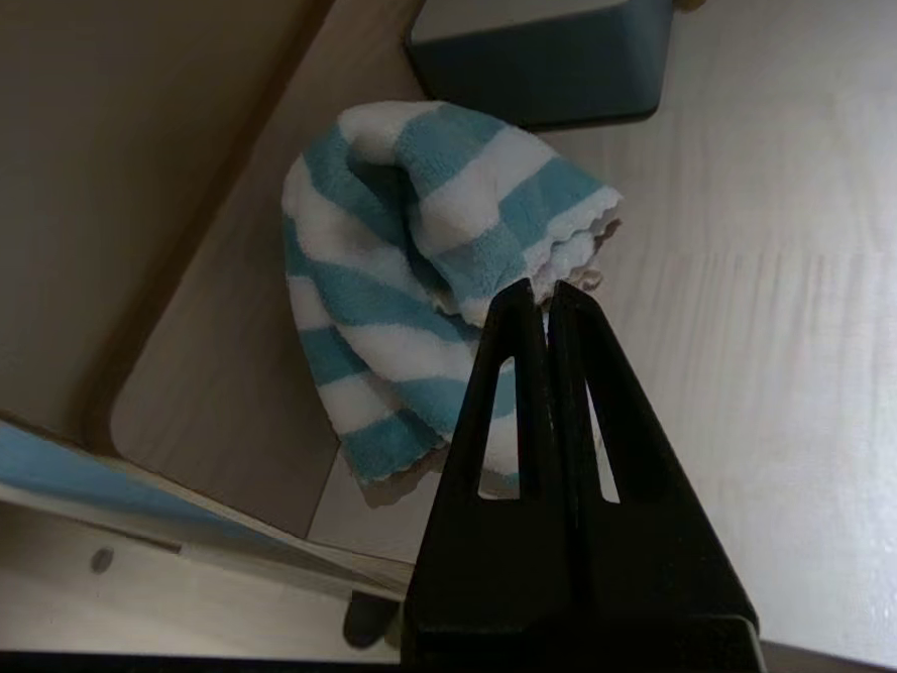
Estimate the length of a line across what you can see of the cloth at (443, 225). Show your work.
Physical span ~ 17.6 cm
Edge pixels: (310, 368), (530, 133)
Apparent span = sqrt((530 - 310)**2 + (368 - 133)**2) = 322 px
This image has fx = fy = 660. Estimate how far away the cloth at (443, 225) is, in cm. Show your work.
Depth = focal length * physical span / apparent span = 660 * 17.6 / 322 = 36.1 cm
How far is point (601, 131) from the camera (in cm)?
46.7
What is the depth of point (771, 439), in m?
0.32
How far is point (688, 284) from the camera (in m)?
0.38
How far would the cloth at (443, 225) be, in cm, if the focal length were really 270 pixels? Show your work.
Depth = focal length * physical span / apparent span = 270 * 17.6 / 322 = 14.8 cm
